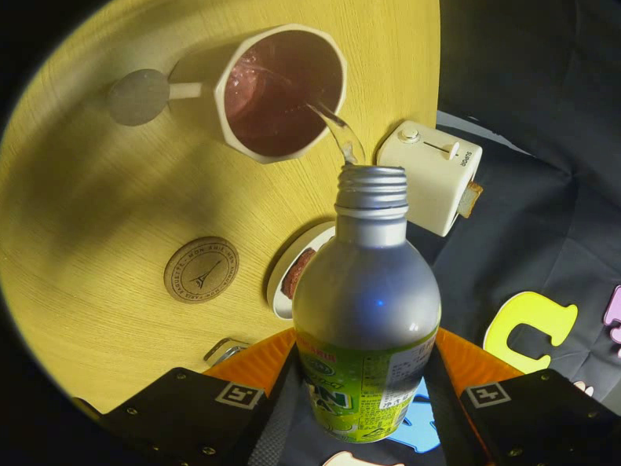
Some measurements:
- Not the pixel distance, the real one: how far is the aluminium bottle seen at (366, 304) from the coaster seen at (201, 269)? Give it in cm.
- approximately 19.9 cm
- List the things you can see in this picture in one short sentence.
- A metal bottle, a cup, a round coaster, a toaster-like object, a white dish, colourful cut-out shapes, a wooden surface, dark fabric and a gripper.
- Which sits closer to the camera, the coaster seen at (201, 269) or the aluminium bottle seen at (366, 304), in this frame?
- the aluminium bottle
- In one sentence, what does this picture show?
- It shows a gripper pouring clear liquid from a metal bottle into a cup on a light wooden surface.
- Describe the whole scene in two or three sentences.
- A gripper with black and orange fingers holds a silver and green metal bottle, tipping clear liquid into a cup with a pinkish interior. The cup stands on a light wooden surface with a round brown coaster, a small cream toaster-like object and a white dish holding something brown. Dark fabric lies beyond the surface, with colourful cut-out shapes on it.
